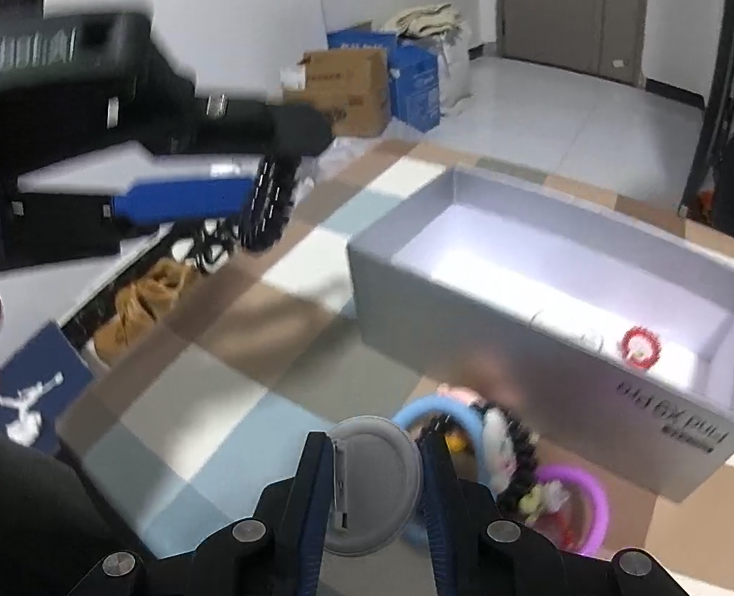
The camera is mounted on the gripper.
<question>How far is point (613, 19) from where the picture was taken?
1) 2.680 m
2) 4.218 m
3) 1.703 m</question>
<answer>3)</answer>
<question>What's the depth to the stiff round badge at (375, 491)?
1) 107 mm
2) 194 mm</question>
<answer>1)</answer>
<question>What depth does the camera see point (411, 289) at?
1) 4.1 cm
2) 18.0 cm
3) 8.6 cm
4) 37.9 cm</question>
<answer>2)</answer>
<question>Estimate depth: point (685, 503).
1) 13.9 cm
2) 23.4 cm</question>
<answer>1)</answer>
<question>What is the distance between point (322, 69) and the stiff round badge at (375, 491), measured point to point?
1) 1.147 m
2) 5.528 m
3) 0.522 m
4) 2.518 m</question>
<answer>1)</answer>
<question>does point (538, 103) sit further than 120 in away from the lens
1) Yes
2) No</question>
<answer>2)</answer>
